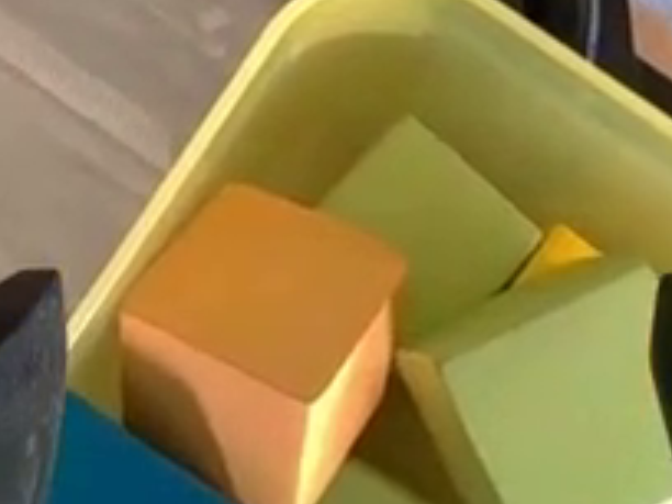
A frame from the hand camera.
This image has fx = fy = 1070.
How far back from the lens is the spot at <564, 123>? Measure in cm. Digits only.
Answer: 14.5
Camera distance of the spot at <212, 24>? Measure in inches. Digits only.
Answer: 7.8
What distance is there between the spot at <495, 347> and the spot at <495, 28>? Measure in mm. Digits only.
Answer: 40
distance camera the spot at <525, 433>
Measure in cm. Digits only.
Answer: 13.4
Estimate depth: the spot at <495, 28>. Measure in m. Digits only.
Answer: 0.137
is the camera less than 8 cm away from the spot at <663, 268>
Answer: No.
